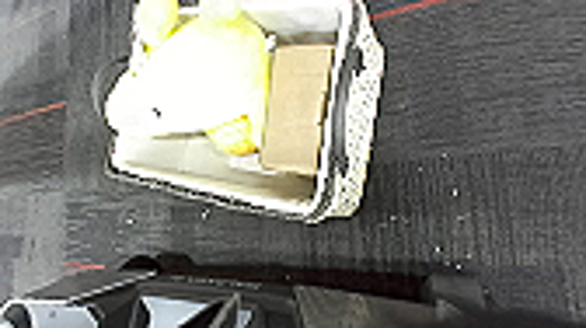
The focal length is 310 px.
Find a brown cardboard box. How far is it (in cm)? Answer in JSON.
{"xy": [301, 64], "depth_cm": 39.2}
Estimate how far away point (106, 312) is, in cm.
37.2
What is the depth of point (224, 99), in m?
0.415
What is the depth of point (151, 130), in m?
0.472
